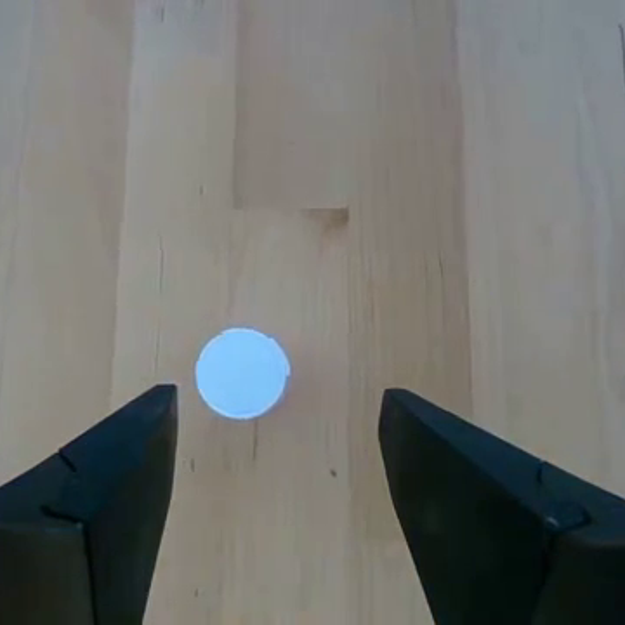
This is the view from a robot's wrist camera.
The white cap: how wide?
2.7cm.
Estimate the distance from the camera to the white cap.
16.3cm.
